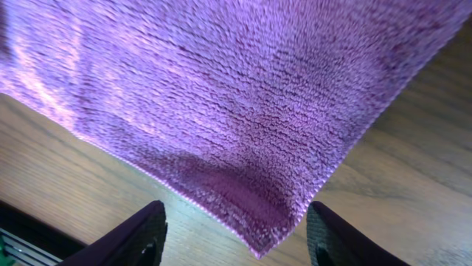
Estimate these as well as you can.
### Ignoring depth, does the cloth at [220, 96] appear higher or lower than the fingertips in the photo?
Higher.

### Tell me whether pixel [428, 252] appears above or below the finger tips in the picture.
Below.

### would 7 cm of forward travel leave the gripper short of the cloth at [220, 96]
No.

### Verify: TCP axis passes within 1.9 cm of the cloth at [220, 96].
No.

